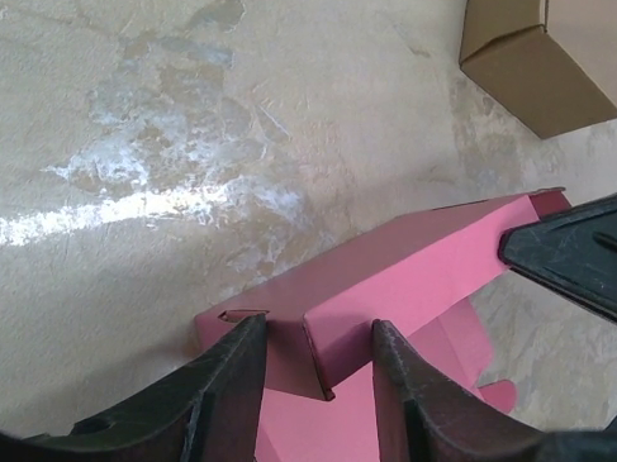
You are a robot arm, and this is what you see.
Comparing point (79,117) and point (322,168), the smaller distance from the camera belongs to point (79,117).
Point (455,52) sits 324mm from the camera.
From the lens, point (245,286) is about 214mm away.
